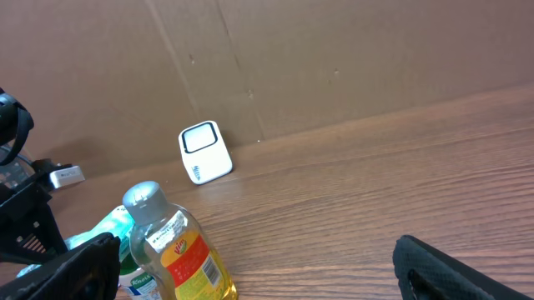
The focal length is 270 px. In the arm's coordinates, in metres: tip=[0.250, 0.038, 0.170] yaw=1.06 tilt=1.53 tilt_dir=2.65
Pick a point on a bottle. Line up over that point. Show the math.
Bottle: pixel (175, 253)
Spot straight below the gripper: below the image
Gap right in the image ≈ -0.106 m
Gap up in the image ≈ 0.093 m
Image right, in the arm's axes = (cos(yaw), sin(yaw)) = (cos(1.06), sin(1.06)) = (0.489, 0.872)
Image up, in the arm's axes = (-sin(yaw), cos(yaw)) = (-0.872, 0.489)
Move = gap right × image right + gap up × image up = -0.106 × (0.489, 0.872) + 0.093 × (-0.872, 0.489) = (-0.133, -0.047) m
Goal = tip + move = (0.250, 0.038) + (-0.133, -0.047) = (0.117, -0.009) m
Length of the move = √((-0.133)² + (-0.047)²) = 0.141 m
Lined up before the move (within 0.02 m)? 0.141 ≥ 0.02, so no
